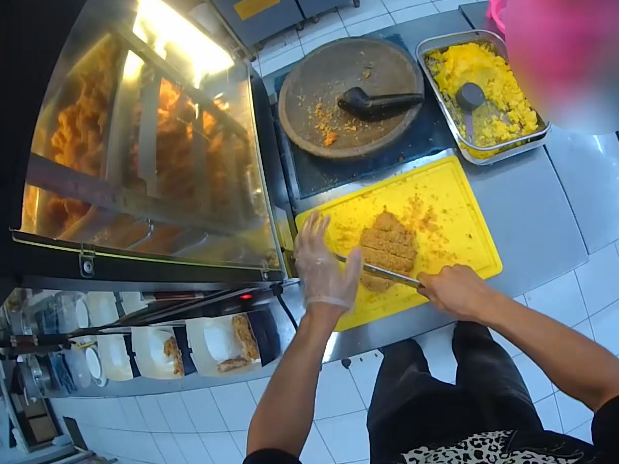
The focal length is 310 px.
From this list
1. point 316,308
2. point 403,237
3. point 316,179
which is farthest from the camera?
point 316,179

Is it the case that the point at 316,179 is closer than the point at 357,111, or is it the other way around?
the point at 357,111

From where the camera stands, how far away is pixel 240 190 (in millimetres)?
506

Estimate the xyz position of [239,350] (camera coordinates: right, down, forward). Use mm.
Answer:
(-168, 259, 657)

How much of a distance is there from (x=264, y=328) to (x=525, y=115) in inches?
27.52

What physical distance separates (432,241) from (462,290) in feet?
0.465

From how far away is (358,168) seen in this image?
0.623m

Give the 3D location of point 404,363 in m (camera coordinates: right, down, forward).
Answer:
(0.241, 0.362, 0.771)

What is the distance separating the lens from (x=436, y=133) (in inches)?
22.18

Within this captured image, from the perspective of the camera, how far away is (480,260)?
499mm

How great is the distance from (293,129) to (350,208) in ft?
0.650

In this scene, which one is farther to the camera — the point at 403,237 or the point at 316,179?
the point at 316,179

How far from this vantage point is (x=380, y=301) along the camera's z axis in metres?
0.563

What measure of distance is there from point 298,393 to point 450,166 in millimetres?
488

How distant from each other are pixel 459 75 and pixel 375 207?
328 mm

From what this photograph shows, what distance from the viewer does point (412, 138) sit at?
588 millimetres

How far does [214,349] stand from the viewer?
2.146 feet

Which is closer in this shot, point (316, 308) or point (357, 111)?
point (316, 308)

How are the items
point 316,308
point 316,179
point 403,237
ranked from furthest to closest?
point 316,179 → point 403,237 → point 316,308

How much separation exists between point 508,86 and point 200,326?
846mm

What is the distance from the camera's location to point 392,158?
0.601m

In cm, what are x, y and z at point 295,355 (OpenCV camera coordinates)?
(-2.8, 17.9, 43.6)

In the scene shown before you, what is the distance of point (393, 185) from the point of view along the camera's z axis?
0.583m
